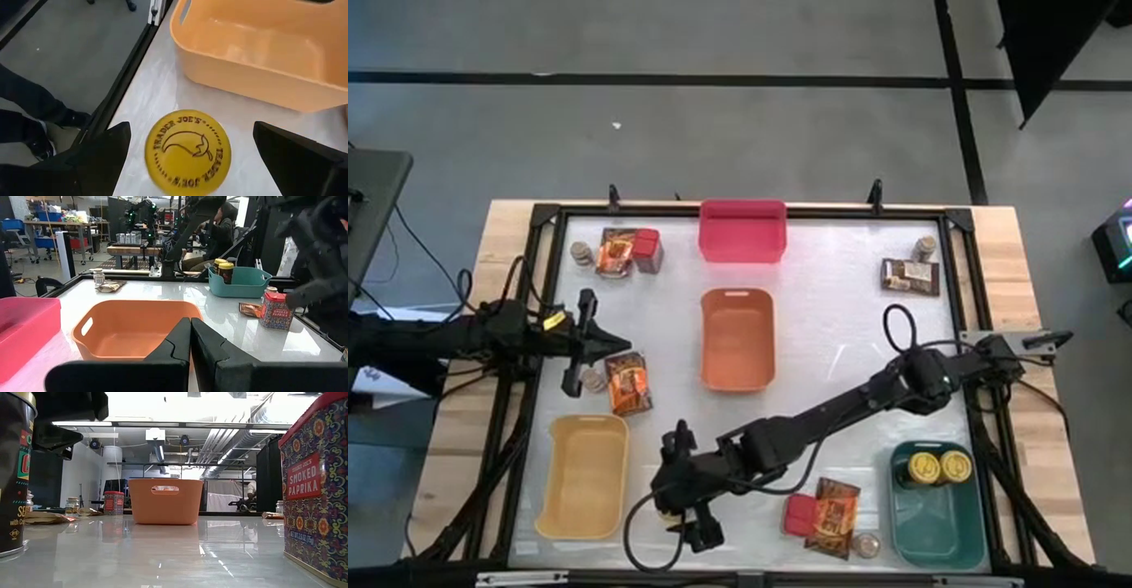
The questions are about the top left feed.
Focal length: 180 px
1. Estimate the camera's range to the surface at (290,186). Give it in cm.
In camera coordinates, the surface at (290,186) has a depth of 7.8 centimeters.
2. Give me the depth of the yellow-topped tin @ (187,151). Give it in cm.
Along the camera's viewing axis, the yellow-topped tin @ (187,151) is 9.7 centimeters out.
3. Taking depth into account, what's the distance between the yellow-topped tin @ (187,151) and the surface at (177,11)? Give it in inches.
A straight line from the yellow-topped tin @ (187,151) to the surface at (177,11) would be 5.8 inches long.
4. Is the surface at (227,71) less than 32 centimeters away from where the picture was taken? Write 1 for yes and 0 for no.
1
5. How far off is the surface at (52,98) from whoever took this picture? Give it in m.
The camera sees the surface at (52,98) at a depth of 0.829 meters.
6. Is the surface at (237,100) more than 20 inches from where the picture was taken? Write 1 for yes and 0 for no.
0
